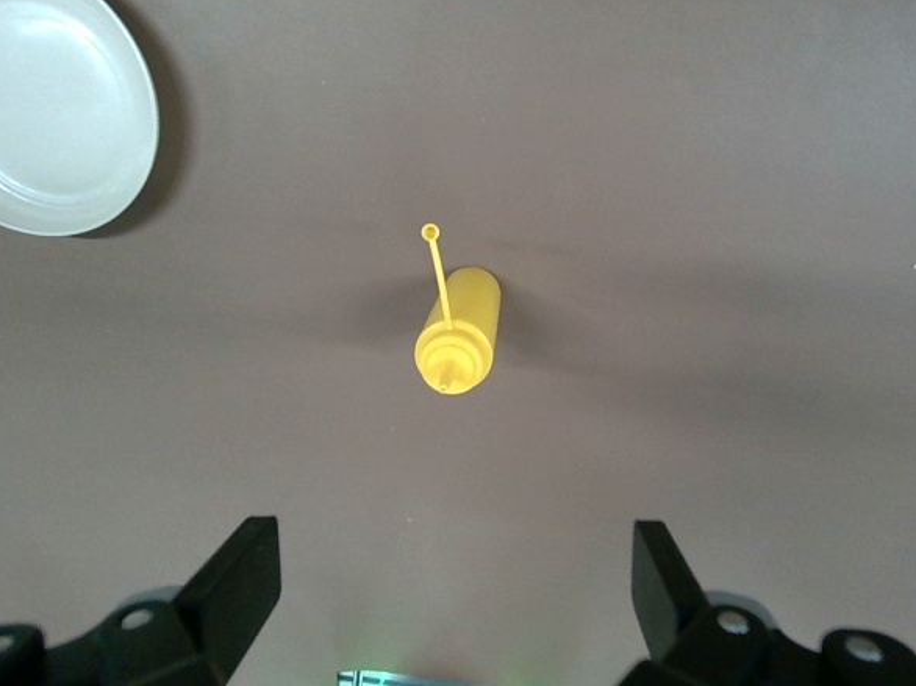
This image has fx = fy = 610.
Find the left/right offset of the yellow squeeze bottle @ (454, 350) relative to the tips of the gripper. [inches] Left by 0.6 in.
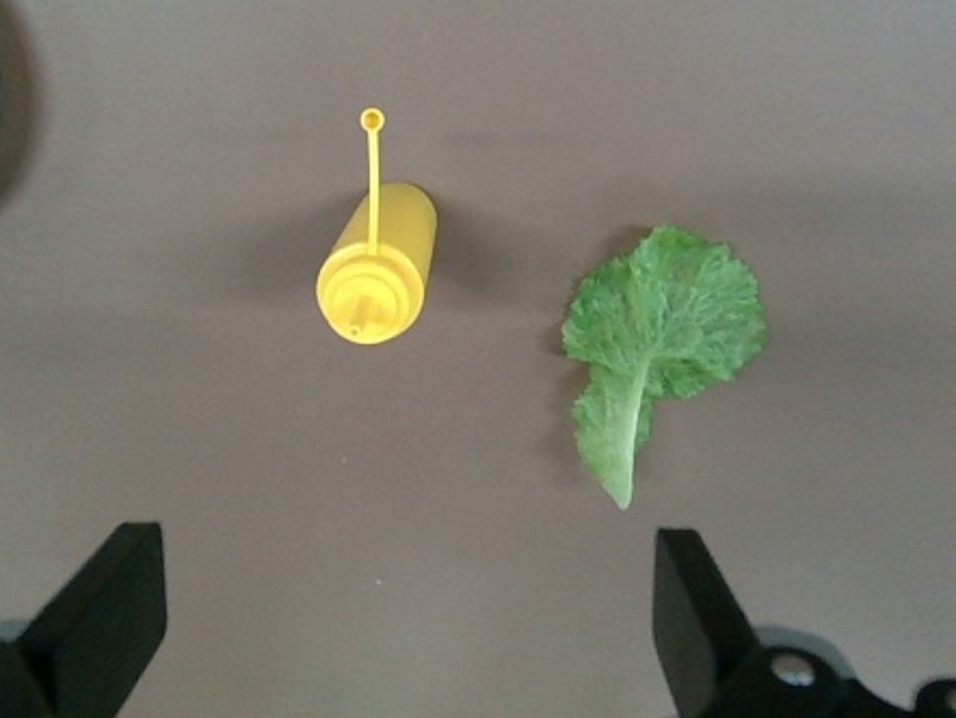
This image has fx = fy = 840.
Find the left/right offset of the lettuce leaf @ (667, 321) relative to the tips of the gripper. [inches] Right by 5.2 in.
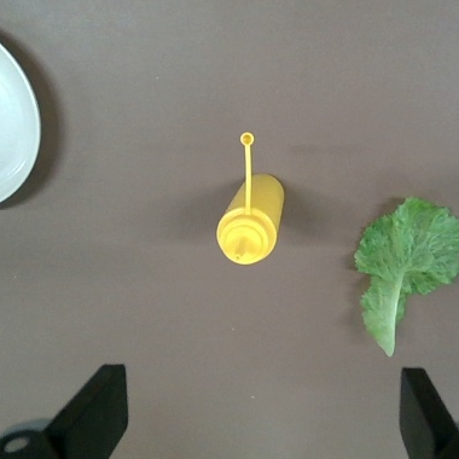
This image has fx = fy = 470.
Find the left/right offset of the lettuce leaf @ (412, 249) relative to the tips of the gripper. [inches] Right by 5.3 in.
